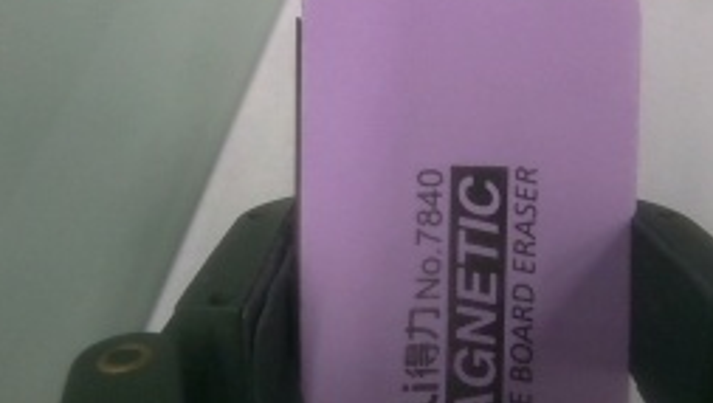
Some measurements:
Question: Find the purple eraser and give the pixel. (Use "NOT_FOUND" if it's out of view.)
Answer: (463, 235)

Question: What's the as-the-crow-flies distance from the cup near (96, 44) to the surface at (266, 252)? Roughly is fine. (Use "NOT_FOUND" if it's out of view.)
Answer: NOT_FOUND

